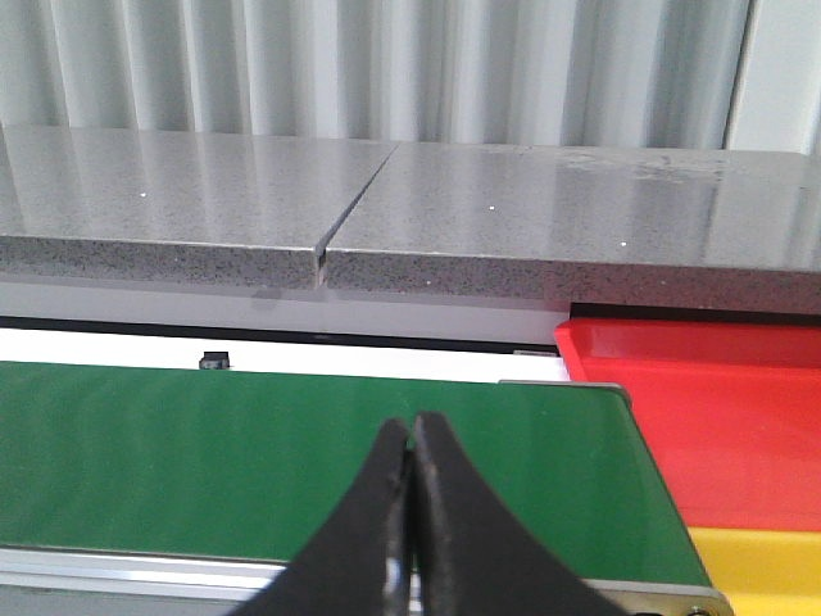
<question>I'm the arm. In my wrist camera, how far is the yellow tray at (760, 566) above or below where I'm pointing? [mm] Answer in a sentence.</question>
<answer>It's 174 mm down.</answer>
<question>Advance the TCP 200 mm along its approach direction: would it remain short of the red tray at (720, 410)? Write 1 for yes and 0 for no.</question>
<answer>1</answer>
<question>What left-right shift would put the TCP in line with the yellow tray at (760, 566)? [mm] Tell me briefly.</question>
<answer>176 mm to the right, roughly.</answer>
<question>how far is the red tray at (720, 410) off the gripper centerline, left or right? [mm] Tell me briefly.</question>
<answer>Probably 235 mm to the right.</answer>
